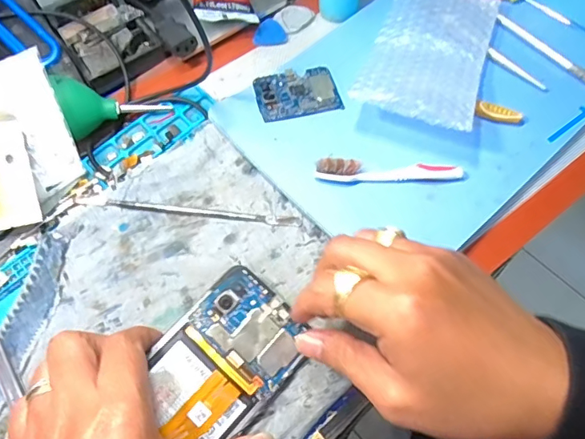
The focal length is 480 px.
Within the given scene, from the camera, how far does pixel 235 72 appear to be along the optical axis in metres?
0.416

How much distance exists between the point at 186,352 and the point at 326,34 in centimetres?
29.5

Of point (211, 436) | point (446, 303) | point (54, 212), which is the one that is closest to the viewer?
point (446, 303)

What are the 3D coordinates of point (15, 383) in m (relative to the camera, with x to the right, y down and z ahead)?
(-0.171, 0.101, 0.297)

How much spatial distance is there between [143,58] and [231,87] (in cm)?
8.7

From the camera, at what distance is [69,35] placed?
419 millimetres

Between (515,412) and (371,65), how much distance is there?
0.853 ft

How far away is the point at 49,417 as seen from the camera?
0.773 ft

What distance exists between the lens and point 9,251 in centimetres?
33.9

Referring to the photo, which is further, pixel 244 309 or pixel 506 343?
pixel 244 309

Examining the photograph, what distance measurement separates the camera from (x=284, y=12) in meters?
0.444

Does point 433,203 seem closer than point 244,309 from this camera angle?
No

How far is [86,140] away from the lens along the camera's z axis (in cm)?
36.7

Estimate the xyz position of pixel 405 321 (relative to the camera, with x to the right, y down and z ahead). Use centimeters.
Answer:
(5.0, 4.5, 21.2)

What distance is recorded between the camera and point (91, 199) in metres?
0.356

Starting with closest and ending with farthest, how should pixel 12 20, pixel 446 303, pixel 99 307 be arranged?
1. pixel 446 303
2. pixel 99 307
3. pixel 12 20

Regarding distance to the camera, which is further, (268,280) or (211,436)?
(268,280)

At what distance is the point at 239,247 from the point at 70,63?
20.9cm

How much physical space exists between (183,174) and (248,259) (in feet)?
0.280

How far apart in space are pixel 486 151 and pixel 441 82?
0.063 meters

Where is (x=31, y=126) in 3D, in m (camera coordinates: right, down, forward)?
(-0.180, -0.064, 0.333)

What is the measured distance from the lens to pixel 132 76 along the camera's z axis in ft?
1.357

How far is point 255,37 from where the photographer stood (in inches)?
17.10
